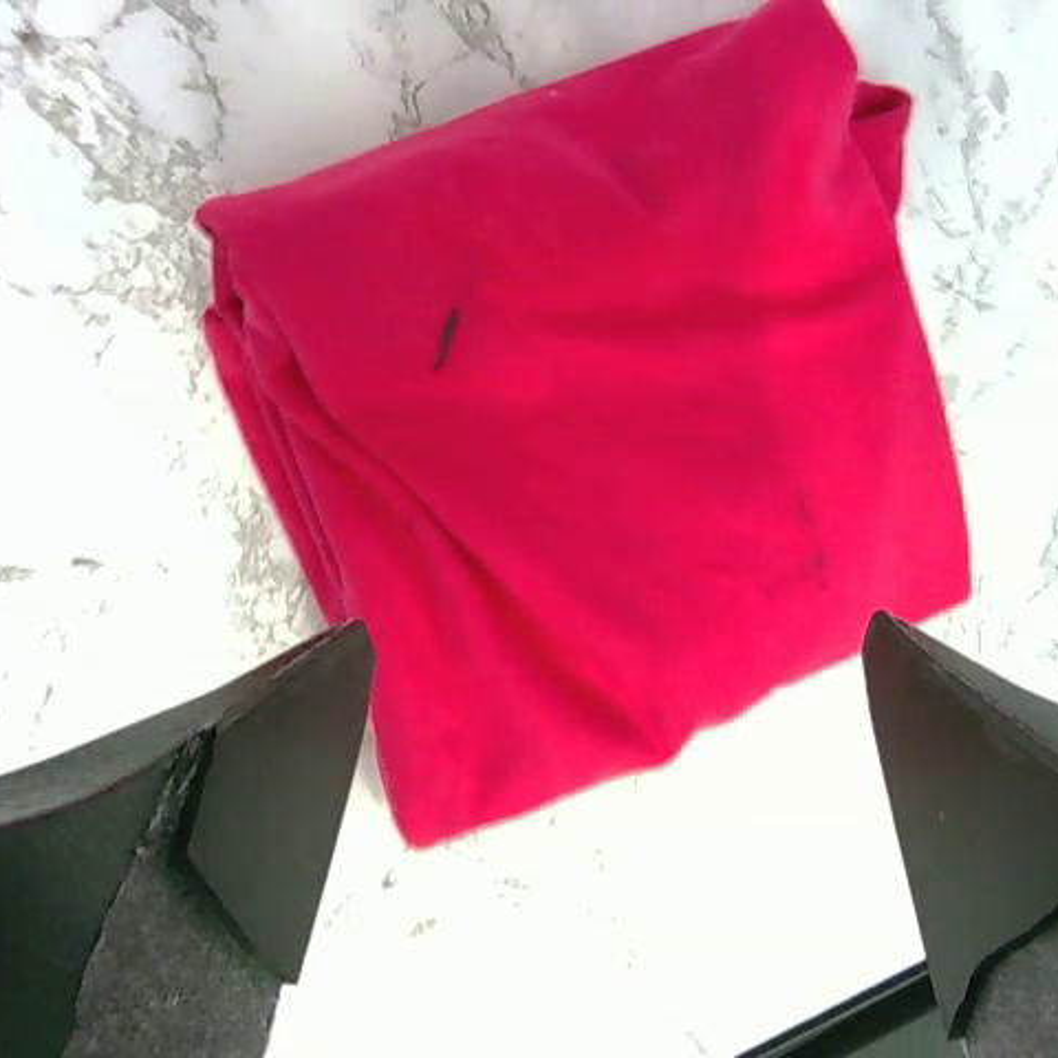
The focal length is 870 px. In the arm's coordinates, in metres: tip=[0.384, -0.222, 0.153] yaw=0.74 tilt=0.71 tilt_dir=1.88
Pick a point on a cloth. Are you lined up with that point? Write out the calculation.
Cloth: pixel (574, 358)
Spot straight below the gripper: (492, 516)
Offset right in the picture: about 0.026 m
Offset up in the picture: about 0.043 m
Picture right, in the arm's axes = (cos(yaw), sin(yaw)) = (cos(0.74), sin(0.74)) = (0.738, 0.674)
Picture up, in the arm's axes = (-sin(yaw), cos(yaw)) = (-0.674, 0.738)
Move = offset right * picture right + offset up * picture up = 0.026 * (0.738, 0.674) + 0.043 * (-0.674, 0.738) = (-0.010, 0.049) m
Target = tip + move = (0.384, -0.222) + (-0.010, 0.049) = (0.374, -0.173) m
Length of the move = sqrt((-0.010)^2 + 0.049^2) = 0.050 m
Lined up (within 0.02 m)? 0.050 >= 0.02, so no
